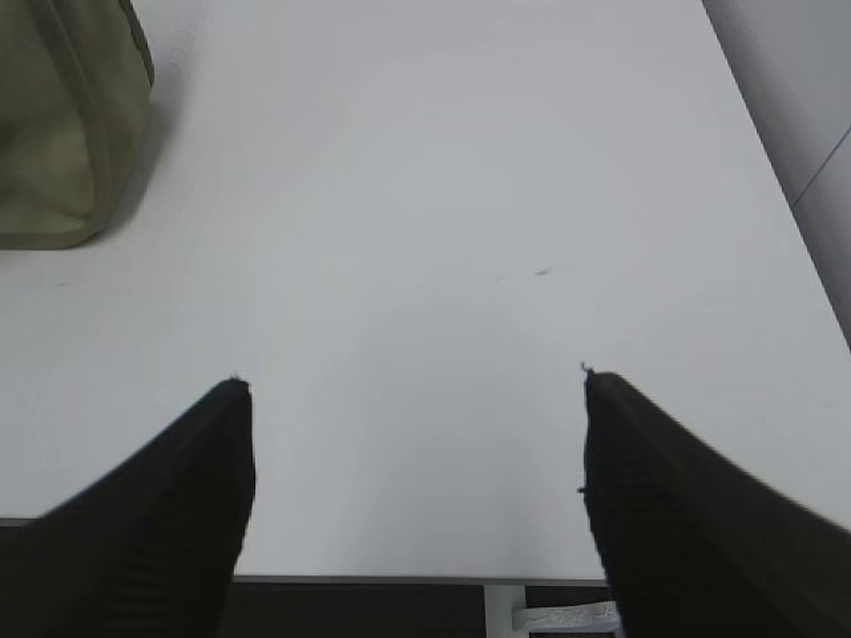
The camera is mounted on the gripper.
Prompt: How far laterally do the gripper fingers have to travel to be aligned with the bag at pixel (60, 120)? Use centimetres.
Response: left by 20.4 cm

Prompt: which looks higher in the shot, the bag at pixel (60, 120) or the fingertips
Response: the bag at pixel (60, 120)

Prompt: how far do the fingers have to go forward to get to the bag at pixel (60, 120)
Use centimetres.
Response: approximately 29.5 cm

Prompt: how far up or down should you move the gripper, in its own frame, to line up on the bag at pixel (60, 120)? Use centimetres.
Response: up by 0.8 cm

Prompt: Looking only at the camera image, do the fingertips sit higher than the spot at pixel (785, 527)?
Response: yes

